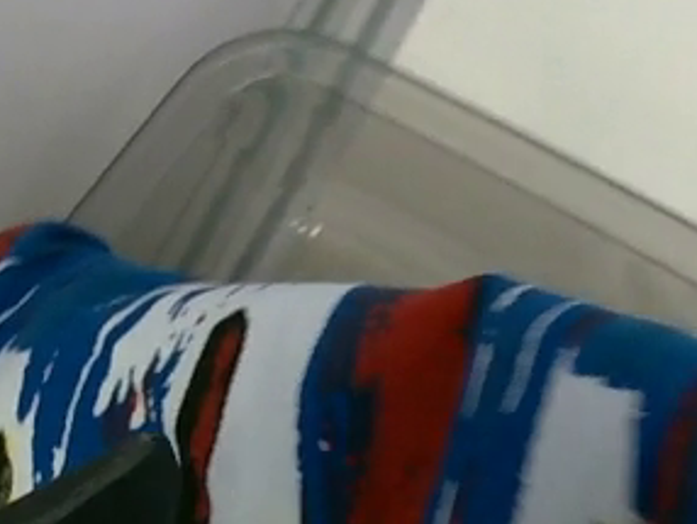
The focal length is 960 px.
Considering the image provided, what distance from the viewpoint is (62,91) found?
1.200 feet

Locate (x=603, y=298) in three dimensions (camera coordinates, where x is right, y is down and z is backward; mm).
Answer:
(93, 13, -341)

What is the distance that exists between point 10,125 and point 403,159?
0.451ft

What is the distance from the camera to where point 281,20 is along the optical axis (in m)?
0.484

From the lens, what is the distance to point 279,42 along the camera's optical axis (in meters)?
0.360

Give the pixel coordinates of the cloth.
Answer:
(425, 481)

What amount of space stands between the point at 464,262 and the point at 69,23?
0.169 metres

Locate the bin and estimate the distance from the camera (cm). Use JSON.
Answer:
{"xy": [620, 237], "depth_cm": 31.6}

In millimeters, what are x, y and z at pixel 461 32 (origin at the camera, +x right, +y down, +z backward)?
(54, -107, -454)

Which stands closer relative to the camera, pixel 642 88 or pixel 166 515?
pixel 166 515

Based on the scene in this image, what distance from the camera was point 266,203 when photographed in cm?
39.9

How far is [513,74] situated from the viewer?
44.3 centimetres

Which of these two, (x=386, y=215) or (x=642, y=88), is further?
(x=642, y=88)

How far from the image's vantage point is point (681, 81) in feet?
1.409

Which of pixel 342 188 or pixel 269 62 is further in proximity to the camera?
pixel 342 188

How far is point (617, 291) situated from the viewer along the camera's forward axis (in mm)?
333

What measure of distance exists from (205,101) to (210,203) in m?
0.047

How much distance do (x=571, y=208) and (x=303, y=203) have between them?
123mm

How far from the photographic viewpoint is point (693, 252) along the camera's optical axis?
31.0cm
